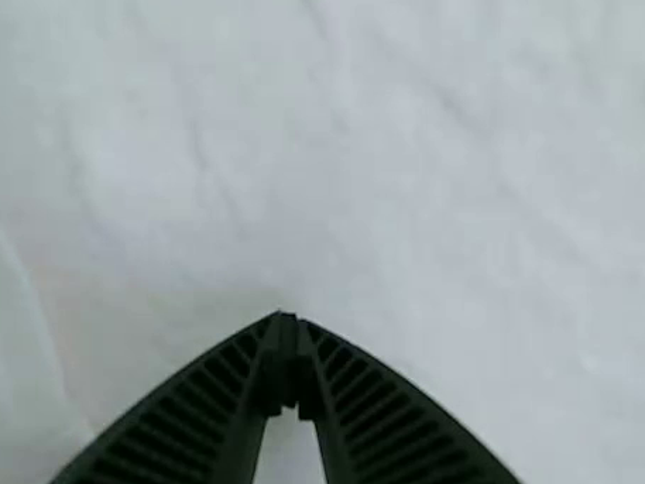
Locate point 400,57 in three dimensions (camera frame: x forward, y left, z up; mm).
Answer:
(125, -15, 36)

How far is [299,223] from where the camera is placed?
13.0 cm

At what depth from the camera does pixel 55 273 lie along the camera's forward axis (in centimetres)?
13.4

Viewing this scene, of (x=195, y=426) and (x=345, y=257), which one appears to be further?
(x=345, y=257)

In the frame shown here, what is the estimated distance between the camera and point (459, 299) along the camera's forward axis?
130 millimetres

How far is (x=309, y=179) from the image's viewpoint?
0.129m

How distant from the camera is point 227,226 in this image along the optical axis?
0.429ft

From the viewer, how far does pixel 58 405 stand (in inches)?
5.36

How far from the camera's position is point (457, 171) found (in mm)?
127

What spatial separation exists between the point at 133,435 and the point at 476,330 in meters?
0.070

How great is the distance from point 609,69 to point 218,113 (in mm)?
77

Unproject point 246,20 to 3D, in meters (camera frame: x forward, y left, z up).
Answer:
(0.126, 0.015, 0.044)

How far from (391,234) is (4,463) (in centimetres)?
9.6

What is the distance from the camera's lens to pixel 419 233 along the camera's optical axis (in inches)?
5.07

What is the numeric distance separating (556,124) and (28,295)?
0.113m

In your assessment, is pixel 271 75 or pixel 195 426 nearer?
pixel 195 426

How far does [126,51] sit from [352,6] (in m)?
0.046

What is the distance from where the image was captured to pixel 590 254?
0.127 m

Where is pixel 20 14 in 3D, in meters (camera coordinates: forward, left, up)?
(0.128, 0.060, 0.045)

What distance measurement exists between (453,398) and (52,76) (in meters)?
0.105
